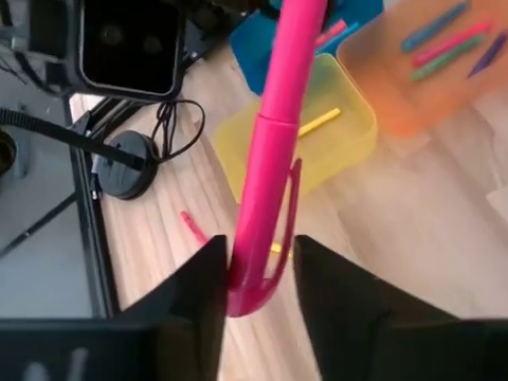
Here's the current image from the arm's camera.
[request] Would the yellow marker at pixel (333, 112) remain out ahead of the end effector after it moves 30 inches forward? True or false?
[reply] False
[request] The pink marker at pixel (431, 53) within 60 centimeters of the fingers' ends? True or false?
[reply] True
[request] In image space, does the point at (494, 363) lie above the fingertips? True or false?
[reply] False
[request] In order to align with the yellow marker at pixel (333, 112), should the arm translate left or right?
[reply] Right
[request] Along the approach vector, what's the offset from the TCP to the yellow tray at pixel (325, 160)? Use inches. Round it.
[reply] 12 inches
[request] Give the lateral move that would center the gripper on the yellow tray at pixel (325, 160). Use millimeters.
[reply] Right by 100 millimeters
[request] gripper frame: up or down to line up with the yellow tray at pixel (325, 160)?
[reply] Down
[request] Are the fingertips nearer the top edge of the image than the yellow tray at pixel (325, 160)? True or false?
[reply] False
